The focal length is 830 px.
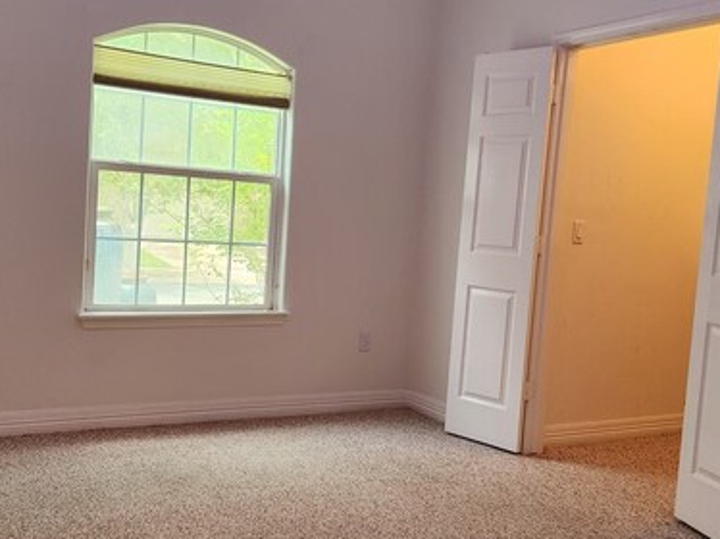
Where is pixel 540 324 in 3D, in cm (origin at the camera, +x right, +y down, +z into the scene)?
(90, 28, 421)

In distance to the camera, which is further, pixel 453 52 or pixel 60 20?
pixel 453 52

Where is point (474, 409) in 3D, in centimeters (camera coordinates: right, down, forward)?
(60, 74, 439)

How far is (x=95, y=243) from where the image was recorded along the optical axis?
403cm

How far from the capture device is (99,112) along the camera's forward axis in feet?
13.1

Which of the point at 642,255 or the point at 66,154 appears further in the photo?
the point at 642,255

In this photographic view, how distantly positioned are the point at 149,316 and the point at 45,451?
2.74 feet

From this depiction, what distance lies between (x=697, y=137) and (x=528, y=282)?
142 cm

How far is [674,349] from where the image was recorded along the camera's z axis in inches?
190

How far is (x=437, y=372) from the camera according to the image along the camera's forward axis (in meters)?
4.84

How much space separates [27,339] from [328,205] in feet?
5.78

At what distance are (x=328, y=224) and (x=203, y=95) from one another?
100 centimetres

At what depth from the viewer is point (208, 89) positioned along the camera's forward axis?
4246 mm

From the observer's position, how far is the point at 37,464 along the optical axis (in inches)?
137

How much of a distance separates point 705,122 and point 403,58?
1.72m

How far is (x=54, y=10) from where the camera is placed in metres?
3.79

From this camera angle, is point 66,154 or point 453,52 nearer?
point 66,154

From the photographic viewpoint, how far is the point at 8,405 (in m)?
3.85

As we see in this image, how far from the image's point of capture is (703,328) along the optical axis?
10.9ft

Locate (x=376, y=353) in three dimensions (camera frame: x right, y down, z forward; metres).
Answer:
(0.09, 0.50, 4.92)

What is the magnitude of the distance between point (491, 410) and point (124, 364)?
74.9 inches
